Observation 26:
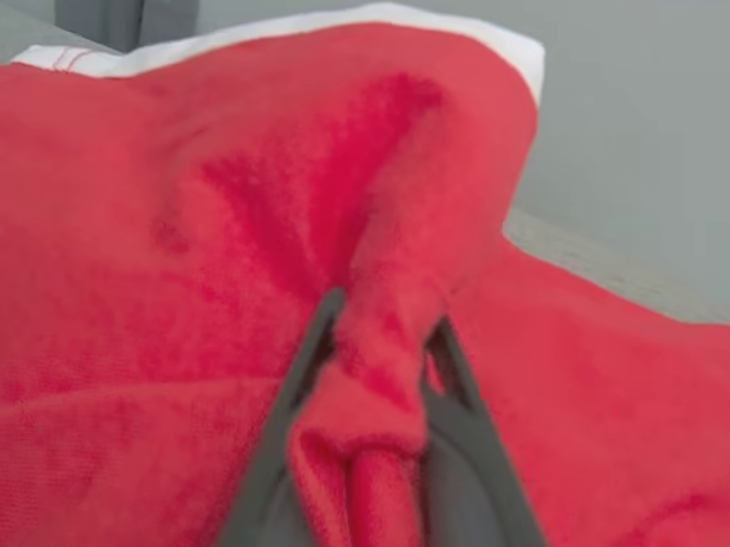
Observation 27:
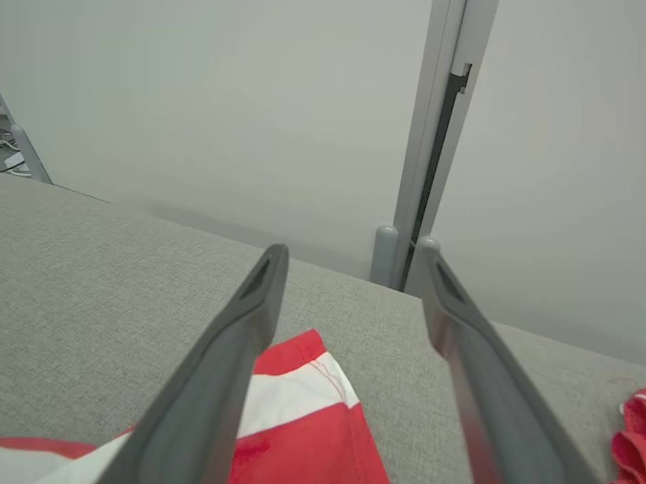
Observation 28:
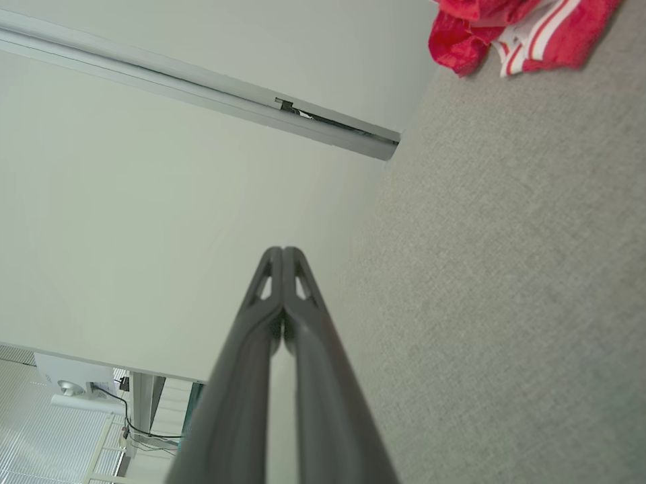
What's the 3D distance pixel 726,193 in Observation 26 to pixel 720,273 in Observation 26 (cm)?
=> 9.8
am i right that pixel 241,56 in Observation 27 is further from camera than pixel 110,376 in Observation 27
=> yes
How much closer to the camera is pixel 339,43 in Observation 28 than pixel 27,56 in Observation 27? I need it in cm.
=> 13.0
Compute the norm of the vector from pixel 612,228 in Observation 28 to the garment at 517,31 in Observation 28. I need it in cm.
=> 14.3
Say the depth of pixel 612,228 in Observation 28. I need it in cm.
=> 14.8
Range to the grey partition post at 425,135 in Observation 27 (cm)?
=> 45.0
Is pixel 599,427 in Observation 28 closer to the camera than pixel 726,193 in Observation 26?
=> yes
